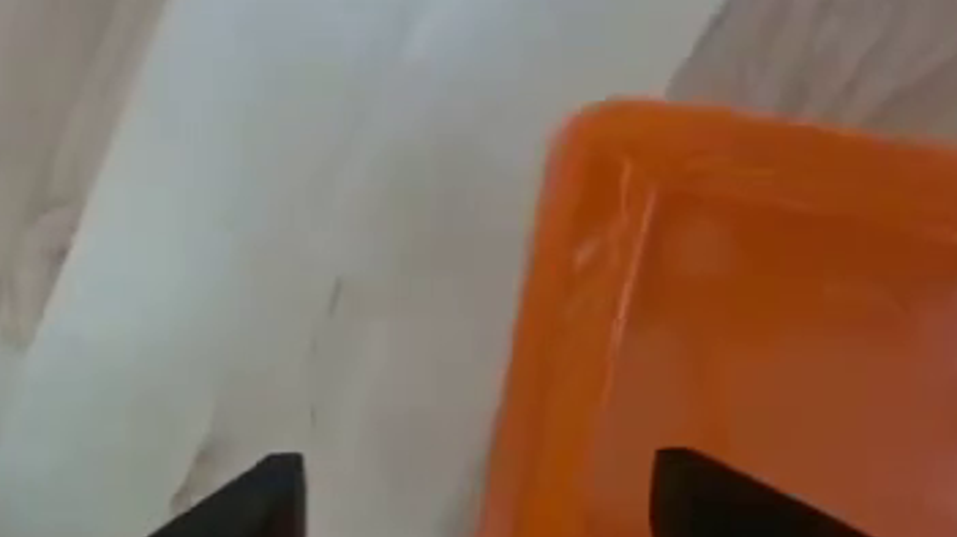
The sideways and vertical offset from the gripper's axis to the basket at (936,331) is 9.0 cm to the right and 0.1 cm up.
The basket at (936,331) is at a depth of 16.2 cm.
